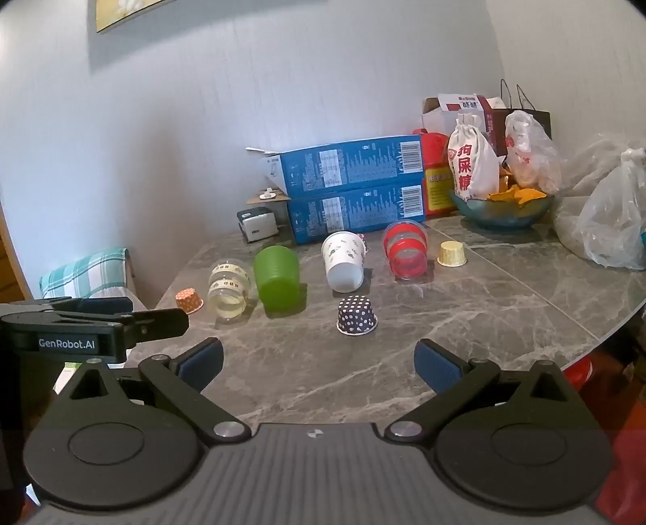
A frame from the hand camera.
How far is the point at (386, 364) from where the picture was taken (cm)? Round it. Around 28 cm
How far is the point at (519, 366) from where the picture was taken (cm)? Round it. Around 23 cm
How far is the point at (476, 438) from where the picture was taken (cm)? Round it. Around 5 cm
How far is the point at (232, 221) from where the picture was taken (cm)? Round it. Around 85 cm
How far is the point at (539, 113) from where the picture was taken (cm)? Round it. Around 64 cm
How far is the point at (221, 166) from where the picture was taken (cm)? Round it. Around 79 cm
